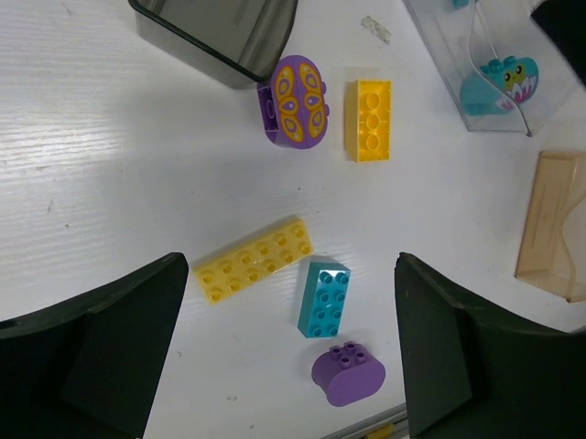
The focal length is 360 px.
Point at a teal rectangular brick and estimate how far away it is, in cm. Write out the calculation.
Pixel: (328, 278)
Opposite edges: (316, 337), (331, 262)
Apparent size = √((331 - 316)² + (337 - 262)²) = 76 px
Actual size ≈ 6.6 cm
Depth = focal length × actual size / apparent size = 360 × 6.6 / 76 = 31.3 cm
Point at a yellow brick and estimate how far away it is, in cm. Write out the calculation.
Pixel: (279, 247)
Opposite edges: (202, 287), (307, 232)
Apparent size = √((307 - 202)² + (287 - 232)²) = 119 px
Actual size ≈ 9.3 cm
Depth = focal length × actual size / apparent size = 360 × 9.3 / 119 = 28.1 cm
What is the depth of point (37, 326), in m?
0.073
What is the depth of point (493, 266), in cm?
41.3
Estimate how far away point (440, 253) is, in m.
0.375
